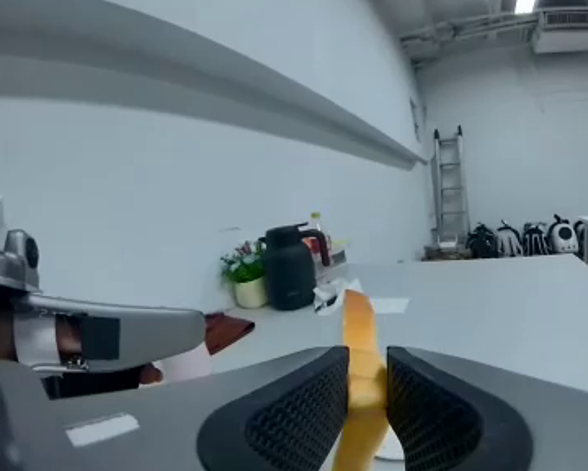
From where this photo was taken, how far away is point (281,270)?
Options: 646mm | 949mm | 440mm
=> 646mm
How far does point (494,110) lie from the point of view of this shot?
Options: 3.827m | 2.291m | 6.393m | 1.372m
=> 2.291m
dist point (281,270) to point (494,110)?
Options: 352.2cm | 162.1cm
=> 352.2cm
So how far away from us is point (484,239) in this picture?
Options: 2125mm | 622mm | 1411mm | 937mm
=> 2125mm
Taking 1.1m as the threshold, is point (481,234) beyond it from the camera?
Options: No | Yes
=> Yes
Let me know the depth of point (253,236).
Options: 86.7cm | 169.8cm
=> 86.7cm
